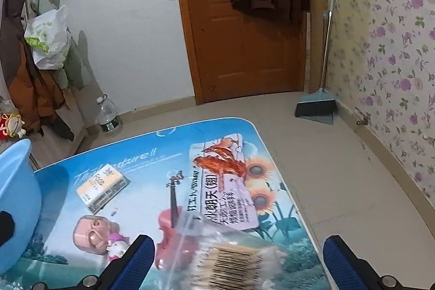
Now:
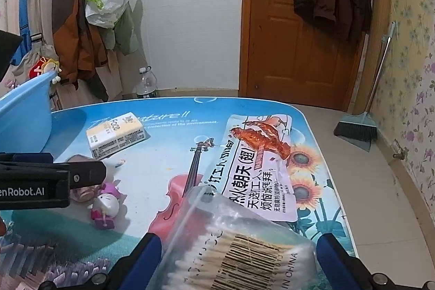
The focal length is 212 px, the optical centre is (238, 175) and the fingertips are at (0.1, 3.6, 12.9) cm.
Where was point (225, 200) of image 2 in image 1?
[204, 223]
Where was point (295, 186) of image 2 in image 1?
[254, 196]
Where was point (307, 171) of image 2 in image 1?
[263, 180]
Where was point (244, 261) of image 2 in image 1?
[226, 266]
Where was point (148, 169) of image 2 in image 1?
[138, 211]
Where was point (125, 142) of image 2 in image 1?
[112, 192]
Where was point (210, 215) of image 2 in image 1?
[197, 237]
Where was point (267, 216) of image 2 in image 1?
[237, 227]
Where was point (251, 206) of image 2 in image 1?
[223, 223]
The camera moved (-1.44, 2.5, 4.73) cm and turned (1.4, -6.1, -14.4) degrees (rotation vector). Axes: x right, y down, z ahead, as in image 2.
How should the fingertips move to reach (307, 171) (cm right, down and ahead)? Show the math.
Same point in image 1: (263, 180)
Lens distortion: too large to triangulate
Depth by eye ≈ 18.7 cm
Right of the camera ≈ 6.4 cm
Down from the camera ≈ -0.3 cm
Offset = (right, down, depth) - fingertips = (6.4, -0.3, 18.7) - (0.1, 3.6, 12.9) = (6.3, -3.9, 5.8) cm
Is that point where the fingertips would close? no
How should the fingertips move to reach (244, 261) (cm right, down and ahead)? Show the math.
Same point in image 1: (226, 266)
Lens distortion: too large to triangulate
Depth by eye ≈ 9.9 cm
Right of the camera ≈ 0.3 cm
Down from the camera ≈ 4.3 cm
Offset = (right, down, depth) - fingertips = (0.3, 4.3, 9.9) - (0.1, 3.6, 12.9) = (0.2, 0.7, -3.0) cm
Is that point where the fingertips would close? maybe
